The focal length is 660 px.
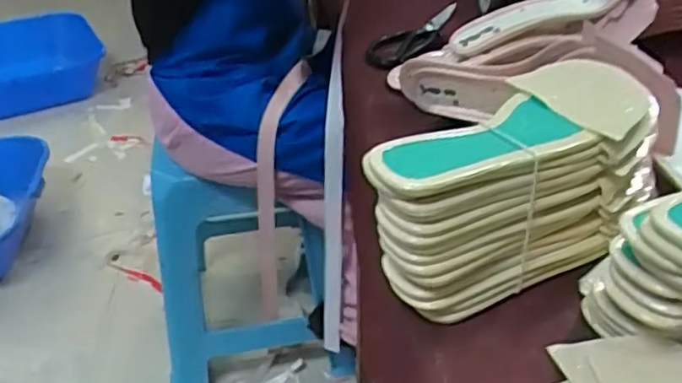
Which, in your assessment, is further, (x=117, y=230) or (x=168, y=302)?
(x=117, y=230)

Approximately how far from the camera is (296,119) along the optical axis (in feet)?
3.08

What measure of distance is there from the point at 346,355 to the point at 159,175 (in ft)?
1.68

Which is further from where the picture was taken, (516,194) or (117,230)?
(117,230)

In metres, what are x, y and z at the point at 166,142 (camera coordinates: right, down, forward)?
(-0.262, -0.073, 0.999)

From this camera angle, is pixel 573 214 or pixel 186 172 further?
pixel 186 172

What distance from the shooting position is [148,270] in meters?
1.59

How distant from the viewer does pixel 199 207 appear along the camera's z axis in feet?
3.52

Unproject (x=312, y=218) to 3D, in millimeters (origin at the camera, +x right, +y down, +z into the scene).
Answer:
(-45, 42, 1049)

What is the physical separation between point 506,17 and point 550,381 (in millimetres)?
448

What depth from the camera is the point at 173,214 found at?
1095 millimetres

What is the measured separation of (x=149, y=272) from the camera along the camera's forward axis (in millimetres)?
1577

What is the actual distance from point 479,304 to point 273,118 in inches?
21.33

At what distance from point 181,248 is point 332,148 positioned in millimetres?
373

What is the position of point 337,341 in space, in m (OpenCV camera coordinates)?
(-0.007, 0.256, 1.137)

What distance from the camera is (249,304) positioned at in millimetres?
1495

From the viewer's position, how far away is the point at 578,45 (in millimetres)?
614

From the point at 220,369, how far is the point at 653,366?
1.04 m

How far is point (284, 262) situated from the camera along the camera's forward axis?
153.5 centimetres

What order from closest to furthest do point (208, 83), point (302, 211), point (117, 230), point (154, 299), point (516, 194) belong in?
point (516, 194)
point (208, 83)
point (302, 211)
point (154, 299)
point (117, 230)

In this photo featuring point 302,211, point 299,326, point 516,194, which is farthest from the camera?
point 299,326

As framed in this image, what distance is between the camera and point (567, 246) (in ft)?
1.59

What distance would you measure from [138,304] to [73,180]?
56.8 cm
